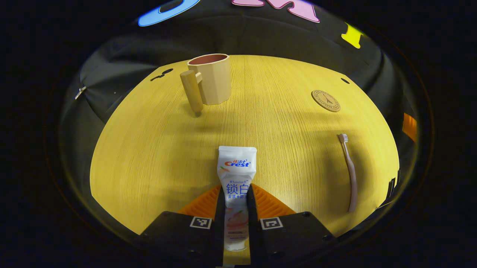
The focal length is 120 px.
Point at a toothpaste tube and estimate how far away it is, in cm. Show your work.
Location: (237, 163)
Edge pixels: (218, 176), (252, 177)
Size in the image = sqrt((252 - 218)^2 + (177 - 176)^2) = 34 px
Real size: about 3.8 cm
Distance = focal length * real size / size in the image = 120 * 3.8 / 34 = 13.4 cm
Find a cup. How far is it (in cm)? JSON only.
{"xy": [206, 79], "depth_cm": 17.8}
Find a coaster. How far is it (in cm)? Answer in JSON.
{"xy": [323, 99], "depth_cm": 24.0}
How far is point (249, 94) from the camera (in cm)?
24.7
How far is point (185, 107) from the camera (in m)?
0.231
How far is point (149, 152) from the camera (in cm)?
17.2
